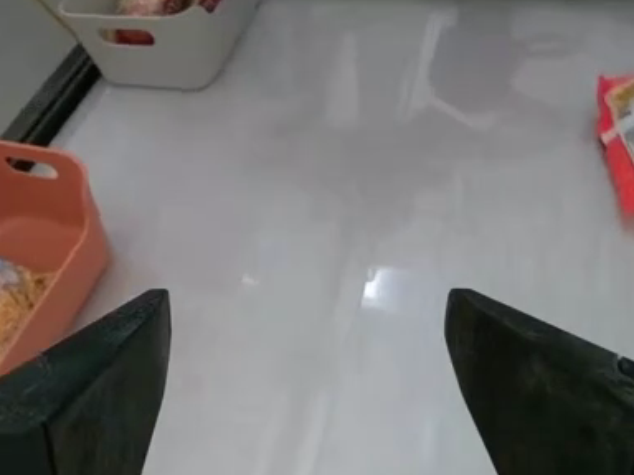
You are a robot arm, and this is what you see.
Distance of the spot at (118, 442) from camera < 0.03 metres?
no

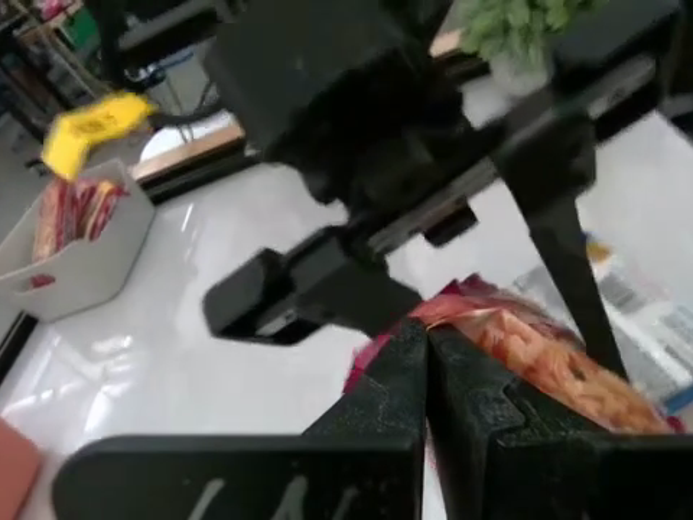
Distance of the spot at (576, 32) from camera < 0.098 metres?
no

